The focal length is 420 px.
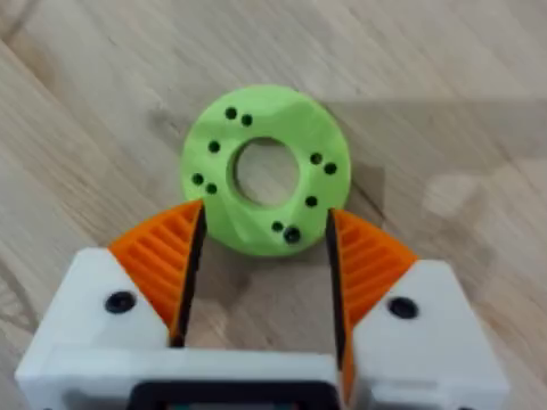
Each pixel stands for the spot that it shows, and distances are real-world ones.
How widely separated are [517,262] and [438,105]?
0.308ft

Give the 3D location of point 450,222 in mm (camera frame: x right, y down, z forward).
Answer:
(95, 9, 230)

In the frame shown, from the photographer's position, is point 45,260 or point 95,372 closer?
point 95,372

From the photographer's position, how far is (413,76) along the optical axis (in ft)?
0.724

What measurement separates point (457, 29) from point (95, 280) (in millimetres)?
208

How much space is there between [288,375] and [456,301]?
76mm

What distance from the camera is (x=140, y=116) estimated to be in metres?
0.234

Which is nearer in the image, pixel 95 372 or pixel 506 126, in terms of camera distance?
pixel 95 372

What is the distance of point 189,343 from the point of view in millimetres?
252

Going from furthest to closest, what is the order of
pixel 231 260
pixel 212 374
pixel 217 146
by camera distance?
pixel 231 260 > pixel 217 146 > pixel 212 374

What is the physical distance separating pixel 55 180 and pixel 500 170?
0.250m

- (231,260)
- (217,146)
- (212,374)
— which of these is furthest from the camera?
(231,260)

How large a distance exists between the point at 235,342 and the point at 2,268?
0.155m

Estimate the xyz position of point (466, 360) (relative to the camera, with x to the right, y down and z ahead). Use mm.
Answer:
(57, 46, 129)

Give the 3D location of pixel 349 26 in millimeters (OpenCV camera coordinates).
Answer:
(39, -93, 219)

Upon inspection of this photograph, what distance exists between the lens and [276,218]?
22.3cm

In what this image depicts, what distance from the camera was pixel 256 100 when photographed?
21.1cm

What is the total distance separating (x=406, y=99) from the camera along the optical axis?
0.729ft

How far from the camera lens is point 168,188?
0.784ft

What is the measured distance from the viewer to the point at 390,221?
0.761 ft

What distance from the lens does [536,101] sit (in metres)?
0.218

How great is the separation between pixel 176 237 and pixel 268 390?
8.7 centimetres

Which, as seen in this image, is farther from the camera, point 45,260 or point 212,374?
point 45,260
